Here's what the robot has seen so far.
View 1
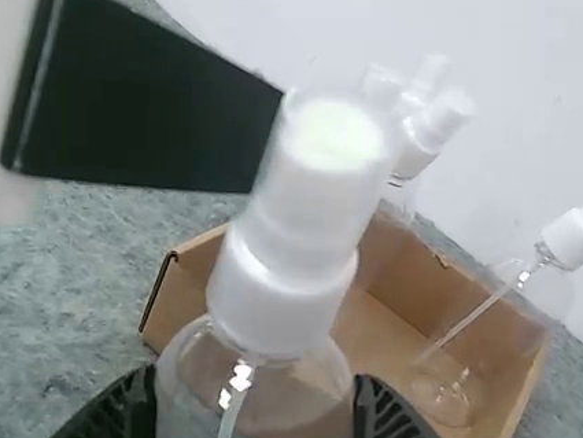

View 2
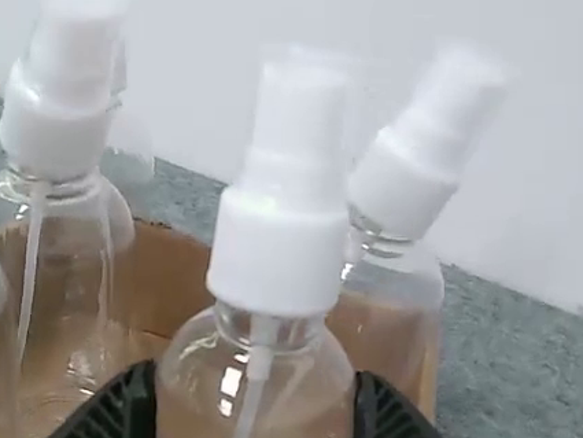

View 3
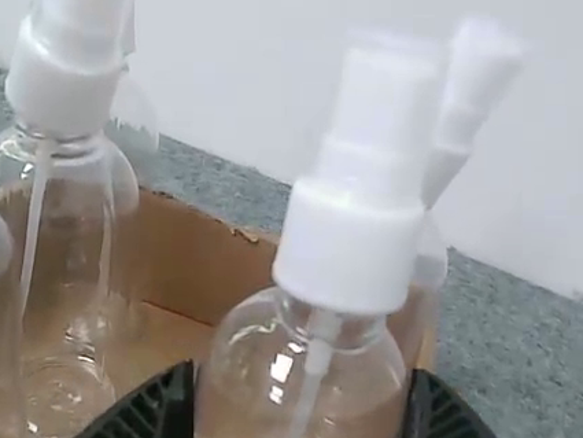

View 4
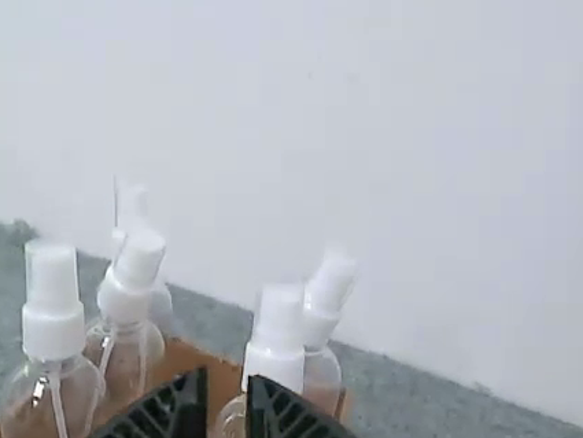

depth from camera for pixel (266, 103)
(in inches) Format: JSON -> {"estimate_in": 17.9}
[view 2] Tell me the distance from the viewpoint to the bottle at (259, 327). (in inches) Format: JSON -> {"estimate_in": 4.3}
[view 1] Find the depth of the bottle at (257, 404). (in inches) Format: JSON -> {"estimate_in": 4.4}
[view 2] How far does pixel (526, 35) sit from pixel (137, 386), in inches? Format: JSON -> {"estimate_in": 10.1}
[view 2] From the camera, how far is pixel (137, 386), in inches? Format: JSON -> {"estimate_in": 4.5}
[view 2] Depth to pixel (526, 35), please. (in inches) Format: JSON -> {"estimate_in": 11.7}
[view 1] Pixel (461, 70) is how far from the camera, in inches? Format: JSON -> {"estimate_in": 19.1}
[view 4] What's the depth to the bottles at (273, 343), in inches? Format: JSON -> {"estimate_in": 8.9}
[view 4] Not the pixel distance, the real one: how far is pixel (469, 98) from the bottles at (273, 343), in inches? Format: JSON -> {"estimate_in": 9.9}
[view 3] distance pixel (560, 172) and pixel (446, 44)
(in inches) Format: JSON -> {"estimate_in": 3.4}
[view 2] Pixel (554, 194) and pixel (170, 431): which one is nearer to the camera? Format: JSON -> {"estimate": "pixel (170, 431)"}
